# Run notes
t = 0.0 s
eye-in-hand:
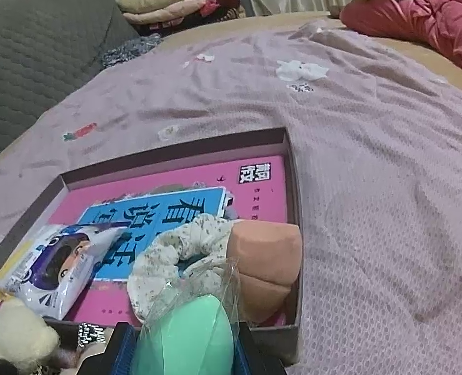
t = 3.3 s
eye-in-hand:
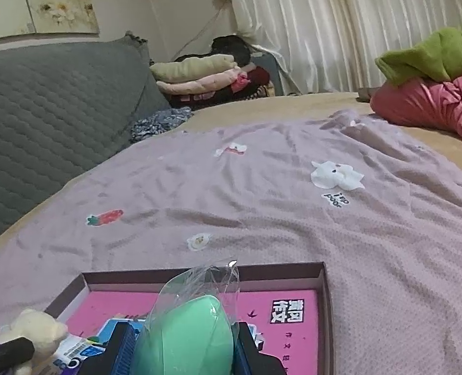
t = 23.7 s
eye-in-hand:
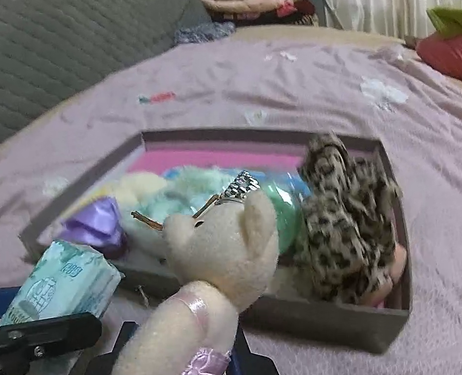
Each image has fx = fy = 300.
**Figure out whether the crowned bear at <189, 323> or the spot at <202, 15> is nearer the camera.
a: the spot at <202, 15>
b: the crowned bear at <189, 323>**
b

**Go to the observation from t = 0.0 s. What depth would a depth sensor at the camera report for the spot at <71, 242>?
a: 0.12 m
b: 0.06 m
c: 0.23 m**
c

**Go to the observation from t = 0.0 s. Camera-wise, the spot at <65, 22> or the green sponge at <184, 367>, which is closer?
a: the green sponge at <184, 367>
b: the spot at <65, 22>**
a

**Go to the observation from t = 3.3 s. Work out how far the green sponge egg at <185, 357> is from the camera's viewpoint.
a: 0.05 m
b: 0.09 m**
b

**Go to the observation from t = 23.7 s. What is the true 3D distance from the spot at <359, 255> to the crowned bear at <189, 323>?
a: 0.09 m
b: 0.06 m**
a

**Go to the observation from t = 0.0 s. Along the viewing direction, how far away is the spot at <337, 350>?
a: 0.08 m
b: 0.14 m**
b

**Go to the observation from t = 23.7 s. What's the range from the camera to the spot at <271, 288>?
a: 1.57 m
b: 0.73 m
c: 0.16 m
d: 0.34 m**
c

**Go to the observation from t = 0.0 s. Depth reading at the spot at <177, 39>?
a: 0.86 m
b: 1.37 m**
b

